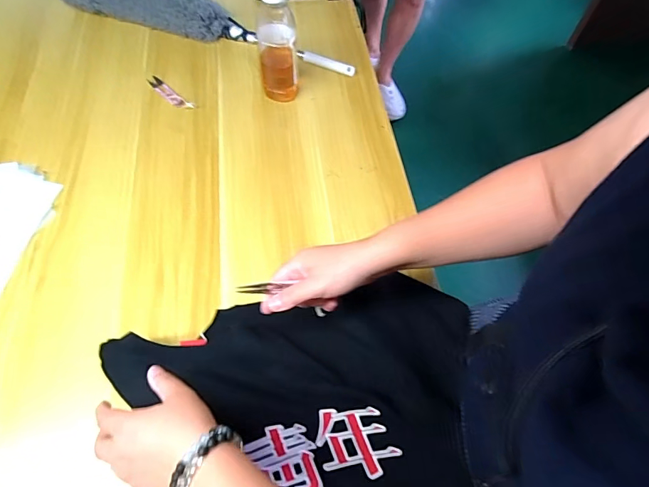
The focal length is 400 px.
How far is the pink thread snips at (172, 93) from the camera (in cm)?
76.9
